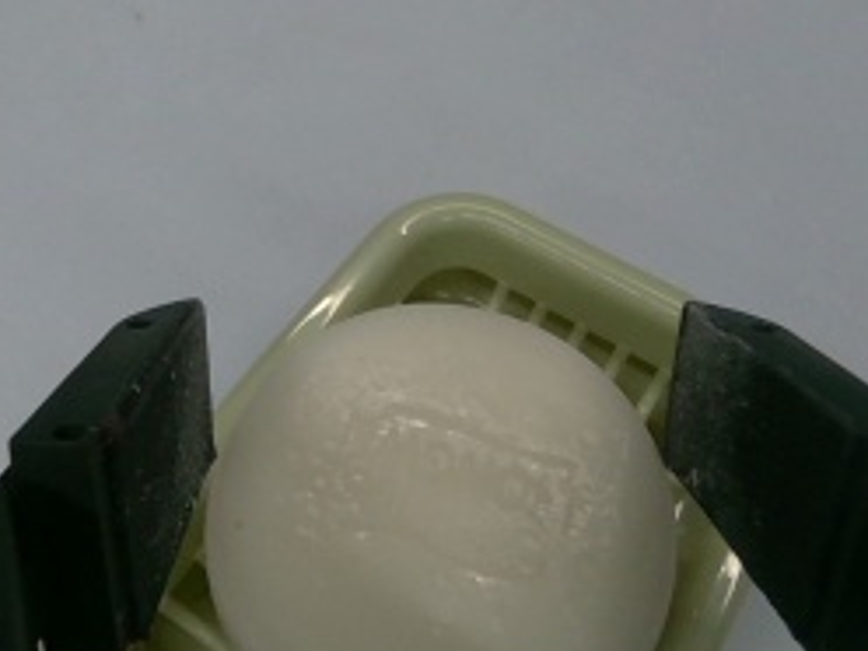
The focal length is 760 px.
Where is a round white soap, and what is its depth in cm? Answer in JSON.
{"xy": [442, 544], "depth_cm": 10.0}
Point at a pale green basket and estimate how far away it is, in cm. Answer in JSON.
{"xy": [456, 250], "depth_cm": 15.3}
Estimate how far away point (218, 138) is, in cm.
20.7
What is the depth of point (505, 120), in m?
0.204
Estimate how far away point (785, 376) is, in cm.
8.0
